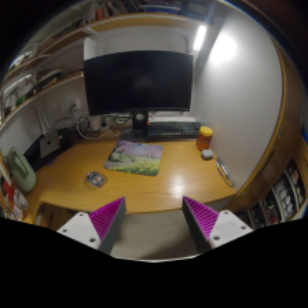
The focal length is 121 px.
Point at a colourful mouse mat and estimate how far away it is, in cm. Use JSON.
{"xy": [135, 158], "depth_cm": 59.3}
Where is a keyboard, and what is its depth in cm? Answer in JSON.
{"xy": [172, 131], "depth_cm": 70.2}
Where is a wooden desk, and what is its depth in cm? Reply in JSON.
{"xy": [165, 189], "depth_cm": 47.0}
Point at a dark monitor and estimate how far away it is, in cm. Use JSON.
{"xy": [138, 80], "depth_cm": 49.7}
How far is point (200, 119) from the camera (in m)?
0.764
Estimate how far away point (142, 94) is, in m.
0.546
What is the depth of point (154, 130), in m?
0.697
